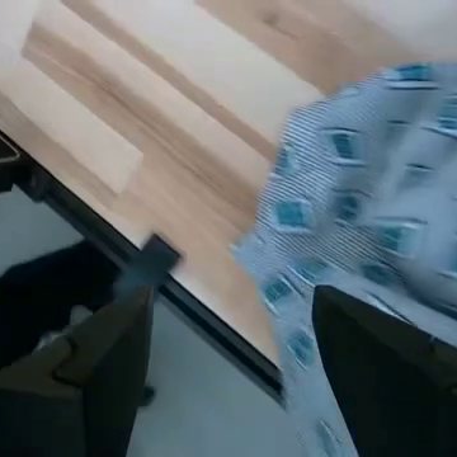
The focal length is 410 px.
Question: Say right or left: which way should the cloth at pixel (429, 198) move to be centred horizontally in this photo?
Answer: Left.

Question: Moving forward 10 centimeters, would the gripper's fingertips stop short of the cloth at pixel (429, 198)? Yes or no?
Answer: No.

